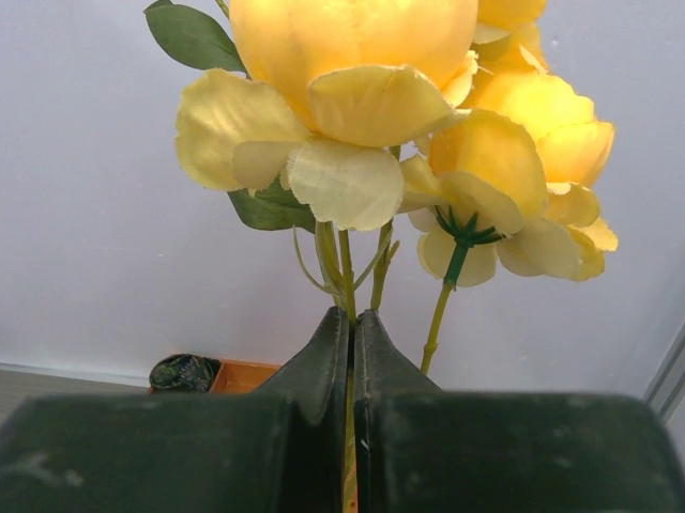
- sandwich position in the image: not in frame
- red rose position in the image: not in frame
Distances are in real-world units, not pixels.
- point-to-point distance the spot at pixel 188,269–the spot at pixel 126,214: 104 mm
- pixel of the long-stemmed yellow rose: 362,64
